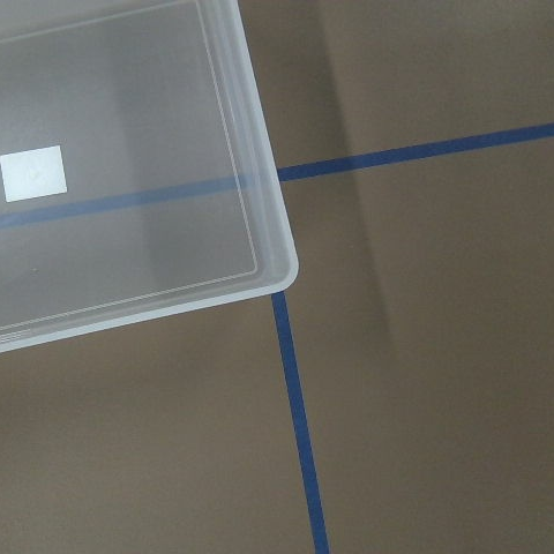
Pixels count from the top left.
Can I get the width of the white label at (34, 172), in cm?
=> 4.4
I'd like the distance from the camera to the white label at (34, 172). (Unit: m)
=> 0.390
